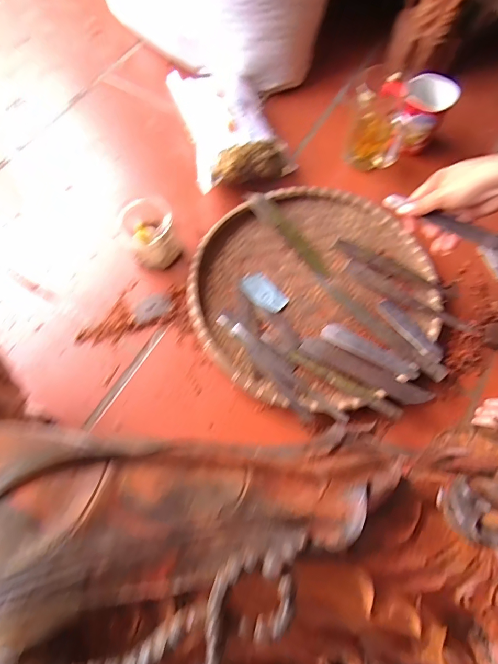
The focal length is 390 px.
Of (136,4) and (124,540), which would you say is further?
(136,4)

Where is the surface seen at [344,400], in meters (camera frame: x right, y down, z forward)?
(0.118, 0.084, 0.479)

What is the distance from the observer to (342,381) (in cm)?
48.6

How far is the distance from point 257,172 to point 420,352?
361 mm

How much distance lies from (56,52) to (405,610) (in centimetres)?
106.7

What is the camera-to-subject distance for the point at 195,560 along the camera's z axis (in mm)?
202

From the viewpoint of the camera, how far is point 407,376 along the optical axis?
0.488 m

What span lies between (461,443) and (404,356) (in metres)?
0.201

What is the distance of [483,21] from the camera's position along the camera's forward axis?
0.698m

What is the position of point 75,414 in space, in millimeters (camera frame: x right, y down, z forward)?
(-220, 105, 489)

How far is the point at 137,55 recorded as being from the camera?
0.764 m

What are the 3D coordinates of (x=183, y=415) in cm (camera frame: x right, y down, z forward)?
(-8.3, 10.7, 49.5)

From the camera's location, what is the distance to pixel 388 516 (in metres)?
0.253

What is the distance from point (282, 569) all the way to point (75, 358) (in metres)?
0.420

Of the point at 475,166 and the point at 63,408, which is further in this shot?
the point at 63,408

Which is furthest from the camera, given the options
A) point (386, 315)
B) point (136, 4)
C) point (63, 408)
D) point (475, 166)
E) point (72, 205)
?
point (136, 4)

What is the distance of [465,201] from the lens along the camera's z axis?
425 millimetres

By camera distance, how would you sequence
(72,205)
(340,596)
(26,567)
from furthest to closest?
1. (72,205)
2. (340,596)
3. (26,567)

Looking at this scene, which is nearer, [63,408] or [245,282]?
[63,408]

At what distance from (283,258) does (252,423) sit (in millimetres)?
246

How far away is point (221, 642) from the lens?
0.187 metres

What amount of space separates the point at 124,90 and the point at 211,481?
769 millimetres

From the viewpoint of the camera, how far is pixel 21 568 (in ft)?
0.599
